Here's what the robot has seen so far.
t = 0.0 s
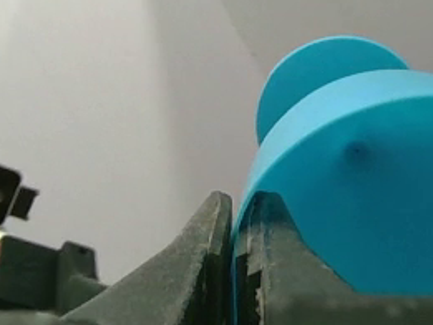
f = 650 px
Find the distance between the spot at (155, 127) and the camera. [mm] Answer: About 948 mm from the camera.
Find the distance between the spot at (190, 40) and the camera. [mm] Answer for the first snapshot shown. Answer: The depth is 986 mm.
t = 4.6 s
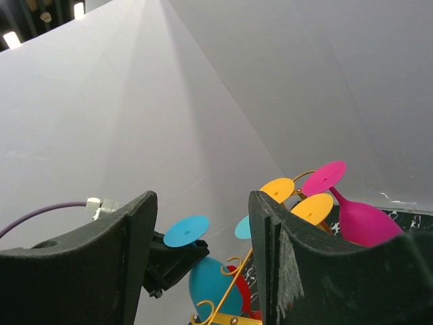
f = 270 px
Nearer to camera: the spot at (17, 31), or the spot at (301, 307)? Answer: That would be the spot at (301, 307).
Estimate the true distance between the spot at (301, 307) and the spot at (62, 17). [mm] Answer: Close to 3587 mm.
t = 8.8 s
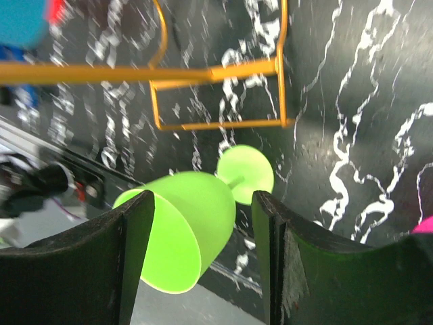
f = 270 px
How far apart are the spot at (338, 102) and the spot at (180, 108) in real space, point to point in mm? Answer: approx 190 mm
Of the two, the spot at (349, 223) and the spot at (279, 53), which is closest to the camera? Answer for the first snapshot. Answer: It's the spot at (349, 223).
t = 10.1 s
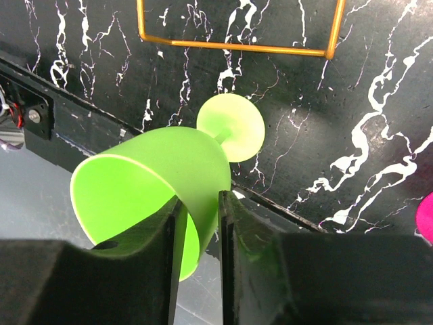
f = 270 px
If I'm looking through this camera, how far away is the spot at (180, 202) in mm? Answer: 120 mm from the camera.
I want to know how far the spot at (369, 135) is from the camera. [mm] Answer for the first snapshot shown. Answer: Close to 182 mm.
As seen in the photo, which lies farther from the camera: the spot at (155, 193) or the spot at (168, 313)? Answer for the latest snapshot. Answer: The spot at (155, 193) lies farther out.
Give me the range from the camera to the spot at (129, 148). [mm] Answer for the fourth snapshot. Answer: The spot at (129, 148) sits about 129 mm away.
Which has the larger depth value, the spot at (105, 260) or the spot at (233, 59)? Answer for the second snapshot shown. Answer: Farther: the spot at (233, 59)
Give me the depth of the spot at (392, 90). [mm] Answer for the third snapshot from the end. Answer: I'd say 573 mm.
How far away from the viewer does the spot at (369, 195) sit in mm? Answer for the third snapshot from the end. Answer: The spot at (369, 195) sits about 799 mm away.
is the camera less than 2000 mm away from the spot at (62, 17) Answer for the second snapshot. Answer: no
